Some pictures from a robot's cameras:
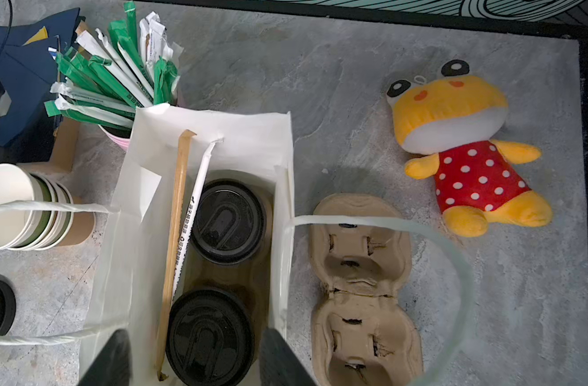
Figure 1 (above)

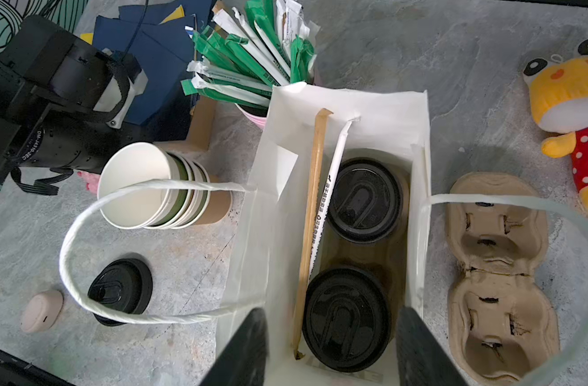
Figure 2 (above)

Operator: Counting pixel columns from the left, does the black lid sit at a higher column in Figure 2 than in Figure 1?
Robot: yes
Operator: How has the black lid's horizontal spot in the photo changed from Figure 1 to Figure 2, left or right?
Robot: right
